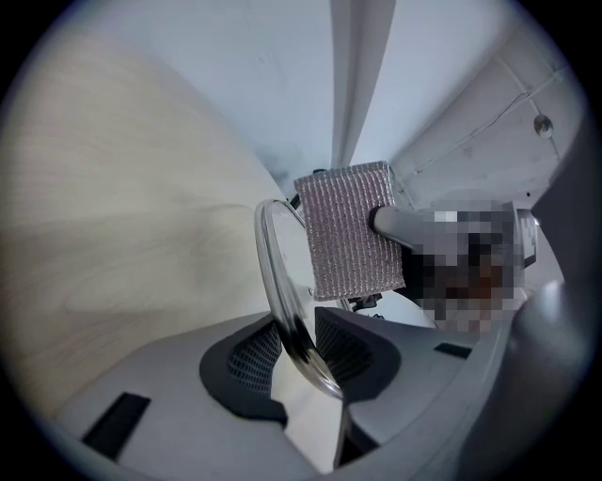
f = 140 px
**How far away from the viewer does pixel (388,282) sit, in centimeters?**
about 12.5 cm

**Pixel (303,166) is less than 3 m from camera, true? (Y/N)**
Y

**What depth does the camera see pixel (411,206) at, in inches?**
about 121.9 in

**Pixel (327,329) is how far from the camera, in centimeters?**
about 8.3 cm

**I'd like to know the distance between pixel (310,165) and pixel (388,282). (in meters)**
about 1.574 m

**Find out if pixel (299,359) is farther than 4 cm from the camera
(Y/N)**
Y

